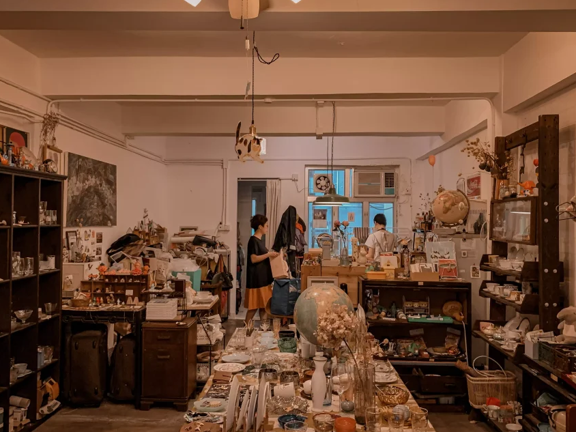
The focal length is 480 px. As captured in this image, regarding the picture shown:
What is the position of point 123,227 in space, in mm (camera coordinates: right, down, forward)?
(-2417, 169, 6999)

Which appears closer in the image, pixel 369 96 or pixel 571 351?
pixel 571 351

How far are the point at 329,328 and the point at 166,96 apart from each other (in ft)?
10.6

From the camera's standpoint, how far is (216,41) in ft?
14.4

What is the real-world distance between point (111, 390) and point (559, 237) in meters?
4.47

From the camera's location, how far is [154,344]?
4753 mm

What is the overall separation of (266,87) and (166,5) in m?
2.03

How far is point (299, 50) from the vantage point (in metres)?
4.60

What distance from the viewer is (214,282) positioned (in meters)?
7.79

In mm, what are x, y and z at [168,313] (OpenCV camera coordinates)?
(-1197, 974, 4786)

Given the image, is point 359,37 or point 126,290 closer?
point 359,37

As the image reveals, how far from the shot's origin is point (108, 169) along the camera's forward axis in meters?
6.45

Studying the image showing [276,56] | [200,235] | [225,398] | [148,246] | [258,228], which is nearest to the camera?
[225,398]

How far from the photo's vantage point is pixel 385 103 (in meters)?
6.48

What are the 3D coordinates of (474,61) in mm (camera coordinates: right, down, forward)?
(1870, -1555, 4819)

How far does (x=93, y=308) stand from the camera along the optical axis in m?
4.92

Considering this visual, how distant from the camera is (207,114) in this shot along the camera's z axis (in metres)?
6.68

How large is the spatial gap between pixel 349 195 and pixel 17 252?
6.32m

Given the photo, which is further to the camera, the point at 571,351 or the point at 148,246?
the point at 148,246

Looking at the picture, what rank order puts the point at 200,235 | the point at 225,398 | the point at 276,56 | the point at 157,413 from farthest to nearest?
the point at 200,235, the point at 157,413, the point at 276,56, the point at 225,398

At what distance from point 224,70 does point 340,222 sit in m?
5.02

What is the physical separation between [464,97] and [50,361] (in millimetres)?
4899

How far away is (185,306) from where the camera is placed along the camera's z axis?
197 inches
